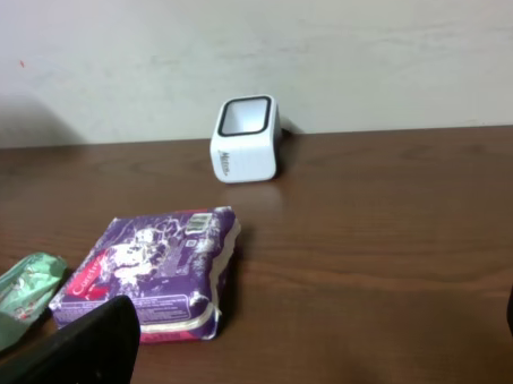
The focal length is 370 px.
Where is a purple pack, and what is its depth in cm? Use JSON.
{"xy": [159, 258], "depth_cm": 30.0}
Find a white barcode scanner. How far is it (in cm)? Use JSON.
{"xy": [246, 135], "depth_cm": 49.4}
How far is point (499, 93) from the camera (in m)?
0.542
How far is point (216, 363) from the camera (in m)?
0.280
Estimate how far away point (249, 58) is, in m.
0.587
